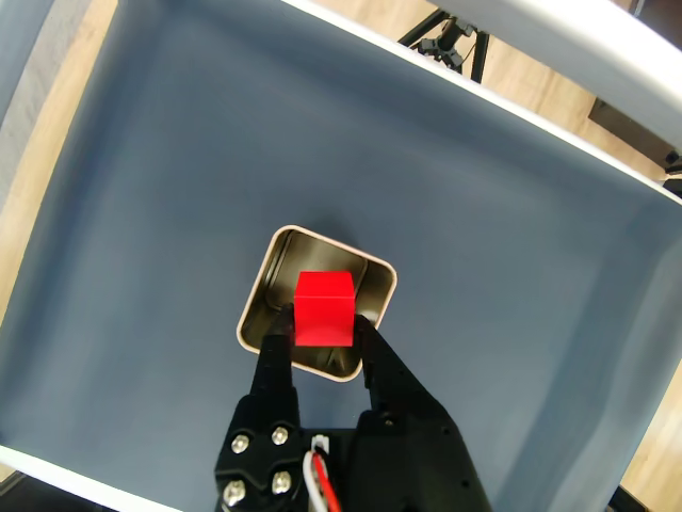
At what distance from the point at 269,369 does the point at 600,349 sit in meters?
0.337

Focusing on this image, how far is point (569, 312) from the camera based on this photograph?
258 mm

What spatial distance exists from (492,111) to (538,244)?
135mm

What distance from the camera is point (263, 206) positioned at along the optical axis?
0.240 metres

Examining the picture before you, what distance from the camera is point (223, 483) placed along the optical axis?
0.231ft

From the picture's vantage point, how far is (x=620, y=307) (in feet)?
0.855

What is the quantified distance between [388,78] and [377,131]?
0.164ft

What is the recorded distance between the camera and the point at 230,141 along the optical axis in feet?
0.779

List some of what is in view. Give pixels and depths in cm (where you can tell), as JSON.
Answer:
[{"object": "red cube", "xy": [323, 307], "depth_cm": 13.9}, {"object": "square metal tin", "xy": [256, 309]}]

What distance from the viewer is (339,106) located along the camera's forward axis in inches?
9.52

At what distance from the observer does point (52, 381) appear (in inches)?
9.12

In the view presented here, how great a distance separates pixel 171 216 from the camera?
236 millimetres

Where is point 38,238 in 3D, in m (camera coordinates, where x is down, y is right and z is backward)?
(-0.015, -0.258, -0.226)

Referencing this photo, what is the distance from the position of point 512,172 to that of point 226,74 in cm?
28.1

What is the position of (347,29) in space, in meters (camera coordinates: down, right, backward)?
(-0.208, 0.013, -0.239)
